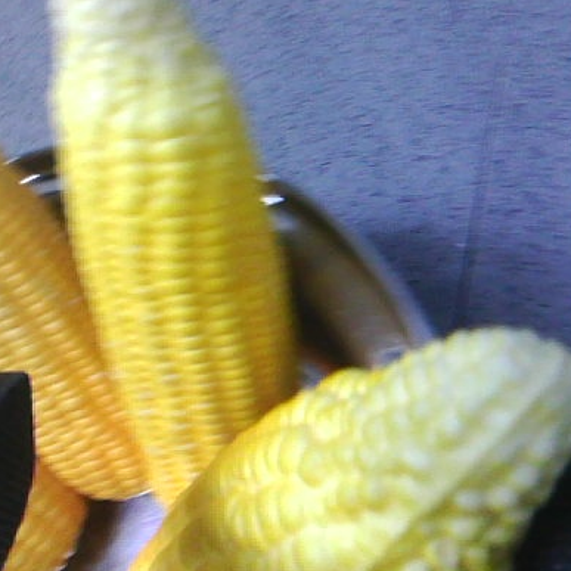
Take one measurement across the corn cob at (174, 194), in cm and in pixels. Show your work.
True size ≈ 4.1 cm
Edges: (68, 222), (258, 173)
Size in the image = √((258 − 68)² + (222 − 173)²) = 196 px
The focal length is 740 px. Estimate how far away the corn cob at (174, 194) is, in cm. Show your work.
Distance from the camera = focal length × true size ÷ size in the image = 740 × 4.1 ÷ 196 = 15.5 cm
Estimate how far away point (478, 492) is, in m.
0.087
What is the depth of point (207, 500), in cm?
12.4
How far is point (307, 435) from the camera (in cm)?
10.8
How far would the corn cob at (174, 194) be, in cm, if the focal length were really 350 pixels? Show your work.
Distance from the camera = focal length × true size ÷ size in the image = 350 × 4.1 ÷ 196 = 7.3 cm
